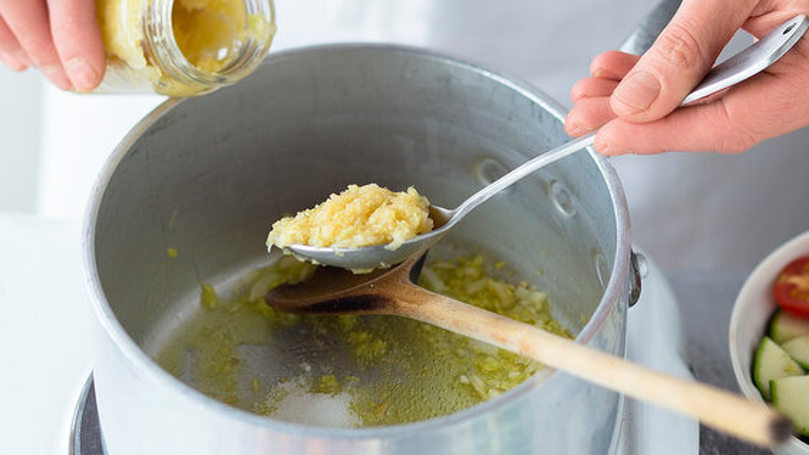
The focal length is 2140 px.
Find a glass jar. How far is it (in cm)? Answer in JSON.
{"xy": [181, 17], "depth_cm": 79.7}
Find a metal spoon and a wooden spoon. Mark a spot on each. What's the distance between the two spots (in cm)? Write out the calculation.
Metal spoon: at (552, 155), depth ≈ 75.4 cm
Wooden spoon: at (528, 345), depth ≈ 68.8 cm
Offset in the image plane ≈ 6.4 cm
Depth offset = 75.4 − 68.8 = 6.6 cm
Straight-line distance = √(offset in the image plane² + depth offset²) = √(6.4² + 6.6²) = 9.2 cm
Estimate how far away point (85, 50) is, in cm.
76.8
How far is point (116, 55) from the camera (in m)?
0.774
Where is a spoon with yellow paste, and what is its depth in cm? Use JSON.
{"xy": [419, 220], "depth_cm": 78.4}
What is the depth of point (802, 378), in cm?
78.0
